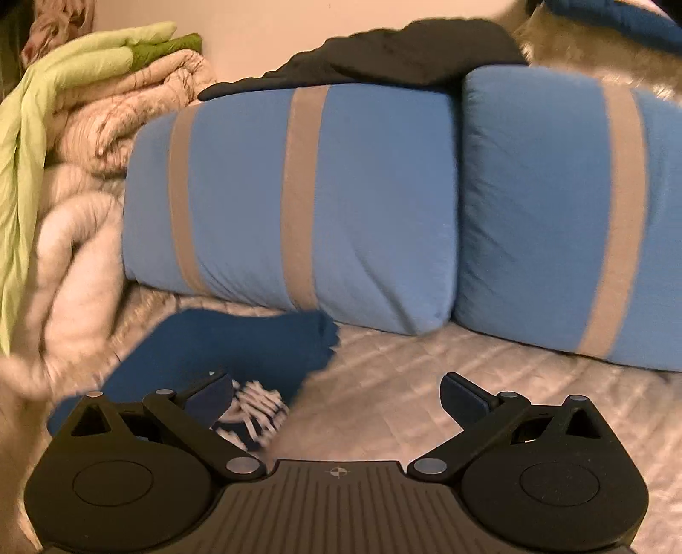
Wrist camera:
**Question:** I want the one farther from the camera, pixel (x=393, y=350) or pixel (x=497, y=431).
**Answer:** Pixel (x=393, y=350)

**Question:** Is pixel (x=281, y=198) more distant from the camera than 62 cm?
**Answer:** Nope

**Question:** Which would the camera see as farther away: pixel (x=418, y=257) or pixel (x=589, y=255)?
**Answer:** Pixel (x=418, y=257)

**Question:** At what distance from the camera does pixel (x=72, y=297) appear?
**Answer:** ~40.9 cm

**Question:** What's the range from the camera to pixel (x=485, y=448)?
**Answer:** ~6.1 cm

